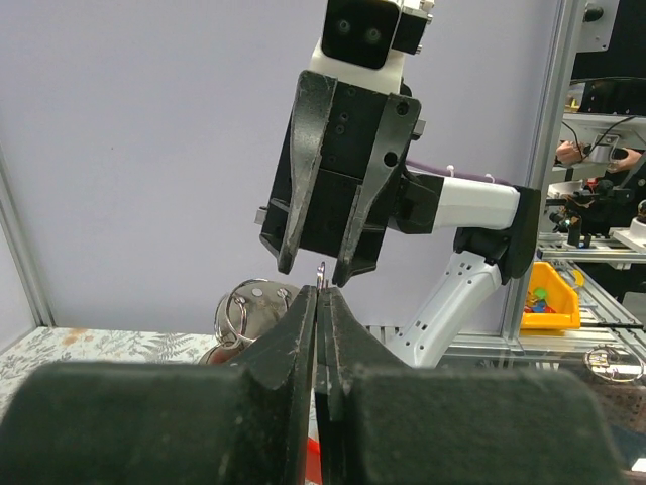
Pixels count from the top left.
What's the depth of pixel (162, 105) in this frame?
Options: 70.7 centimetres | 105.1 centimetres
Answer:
70.7 centimetres
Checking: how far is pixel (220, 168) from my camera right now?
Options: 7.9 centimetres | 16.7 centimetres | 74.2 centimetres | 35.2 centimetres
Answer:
74.2 centimetres
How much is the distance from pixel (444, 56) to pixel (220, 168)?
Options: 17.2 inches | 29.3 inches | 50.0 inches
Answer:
17.2 inches
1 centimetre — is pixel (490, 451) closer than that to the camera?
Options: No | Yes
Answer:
No
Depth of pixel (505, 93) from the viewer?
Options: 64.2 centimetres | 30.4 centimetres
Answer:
64.2 centimetres
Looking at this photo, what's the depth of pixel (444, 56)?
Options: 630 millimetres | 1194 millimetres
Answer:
630 millimetres
